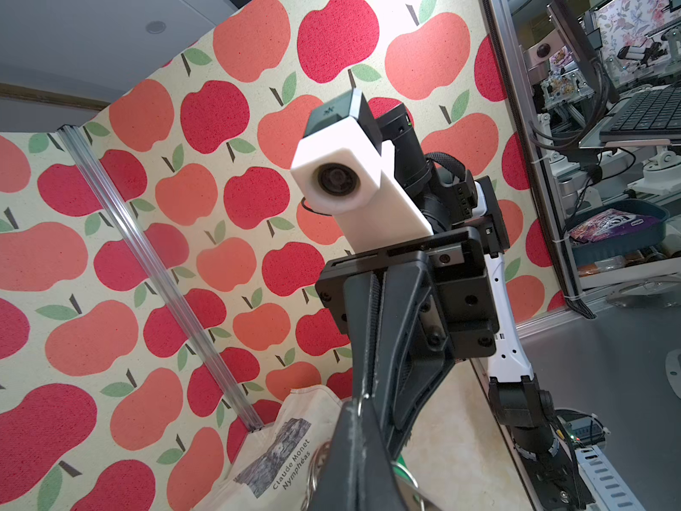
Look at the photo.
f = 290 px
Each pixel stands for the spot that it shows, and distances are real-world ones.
Q1. How far is point [675, 203] located from point [458, 204]?
A1. 118.4 centimetres

Q2. Determine whether point [633, 296] is located at a distance greater than 30 centimetres from the camera. Answer yes or no.
A2. Yes

Q3. Is it more than 100 centimetres from the camera to point [636, 363]? Answer yes or no.
A3. No

Q4. What's the depth to point [662, 421]?
A4. 43.1 centimetres

Q5. Point [48, 477] vs point [675, 203], which is nearer the lens?
A5. Point [48, 477]

Q6. Estimate the camera's range to point [282, 291].
A6. 84.1 centimetres

Q7. What distance separates point [458, 204] from the camera?
A7. 26.9 centimetres

